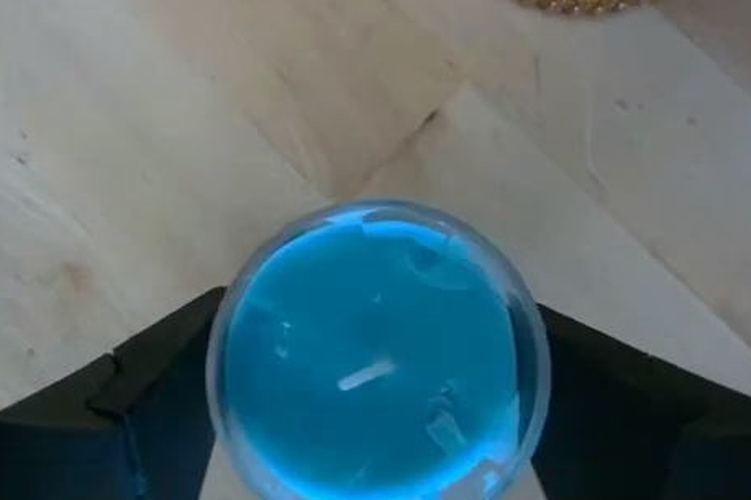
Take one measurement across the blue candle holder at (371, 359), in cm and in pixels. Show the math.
Real span ≈ 5.4 cm
Edge pixels: (207, 354), (548, 354)
Apparent span = 548 - 207 = 341 px
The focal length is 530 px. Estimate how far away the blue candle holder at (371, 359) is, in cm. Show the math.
Distance from the camera = focal length · real span / apparent span = 530 · 5.4 / 341 = 8.4 cm
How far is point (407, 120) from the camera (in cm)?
12.5
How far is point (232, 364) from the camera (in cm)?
8.3
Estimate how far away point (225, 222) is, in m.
0.123
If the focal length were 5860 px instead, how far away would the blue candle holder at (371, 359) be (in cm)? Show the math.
Distance from the camera = focal length · real span / apparent span = 5860 · 5.4 / 341 = 92.8 cm
